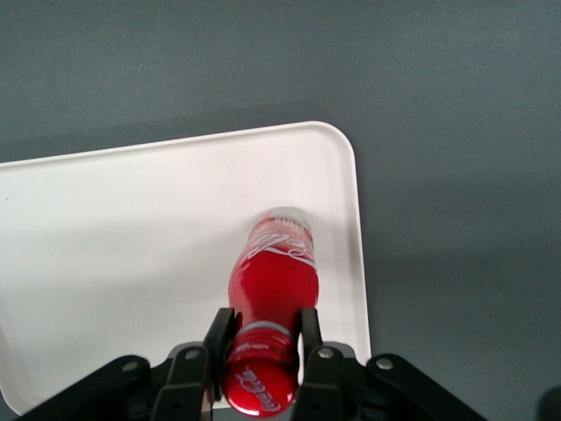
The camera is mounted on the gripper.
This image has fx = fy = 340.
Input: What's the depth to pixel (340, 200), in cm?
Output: 29.9 centimeters
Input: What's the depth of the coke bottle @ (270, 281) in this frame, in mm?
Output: 163 millimeters
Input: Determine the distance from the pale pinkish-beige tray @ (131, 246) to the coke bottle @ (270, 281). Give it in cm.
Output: 20.4 centimeters
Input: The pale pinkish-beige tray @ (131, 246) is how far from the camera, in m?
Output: 0.315 meters
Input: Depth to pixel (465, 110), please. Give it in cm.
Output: 28.2 centimeters
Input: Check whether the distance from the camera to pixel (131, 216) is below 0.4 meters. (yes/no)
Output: Yes
